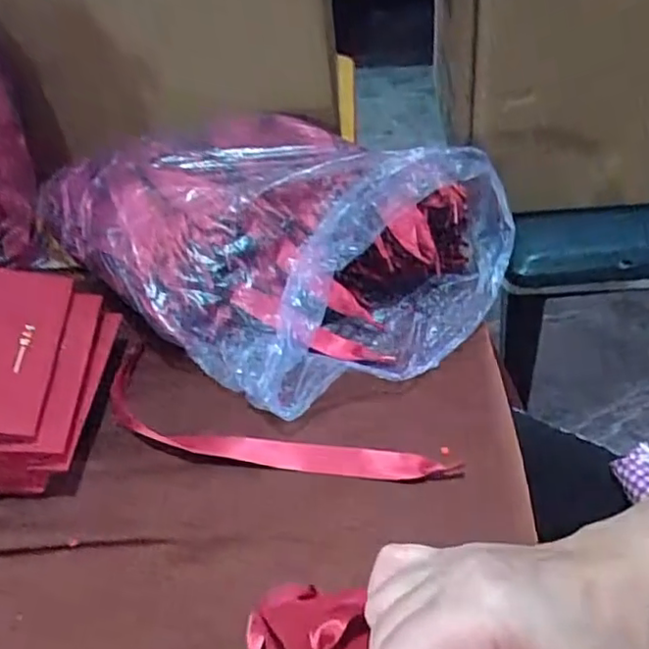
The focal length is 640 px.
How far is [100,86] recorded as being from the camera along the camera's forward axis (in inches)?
29.17

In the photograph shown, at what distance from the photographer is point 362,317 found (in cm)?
49.8

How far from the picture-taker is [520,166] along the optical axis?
0.629 meters

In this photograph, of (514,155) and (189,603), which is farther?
(514,155)

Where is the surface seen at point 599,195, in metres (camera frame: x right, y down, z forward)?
(0.288, -0.135, 0.665)

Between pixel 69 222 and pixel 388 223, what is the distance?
0.310 metres

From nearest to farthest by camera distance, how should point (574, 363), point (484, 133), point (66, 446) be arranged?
point (66, 446) → point (484, 133) → point (574, 363)

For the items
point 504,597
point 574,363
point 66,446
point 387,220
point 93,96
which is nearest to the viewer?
point 504,597

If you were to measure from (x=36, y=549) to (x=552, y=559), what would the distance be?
31.6cm

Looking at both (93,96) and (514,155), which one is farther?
(93,96)

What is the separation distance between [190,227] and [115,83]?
1.153 ft

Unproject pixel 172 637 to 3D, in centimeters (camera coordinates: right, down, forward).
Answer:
(-8.8, 18.2, 36.9)

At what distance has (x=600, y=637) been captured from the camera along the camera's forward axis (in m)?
0.223

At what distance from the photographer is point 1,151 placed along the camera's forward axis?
0.641m

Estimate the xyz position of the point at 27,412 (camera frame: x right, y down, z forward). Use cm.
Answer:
(-19.7, 5.8, 42.2)

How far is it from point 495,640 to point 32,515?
0.320m

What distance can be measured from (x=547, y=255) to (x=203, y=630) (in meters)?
0.475

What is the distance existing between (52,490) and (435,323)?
0.985 feet

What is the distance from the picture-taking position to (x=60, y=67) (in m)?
0.725

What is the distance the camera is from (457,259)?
529mm

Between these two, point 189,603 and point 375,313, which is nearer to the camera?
point 189,603

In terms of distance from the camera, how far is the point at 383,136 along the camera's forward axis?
1.855 meters

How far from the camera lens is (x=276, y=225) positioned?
523 mm
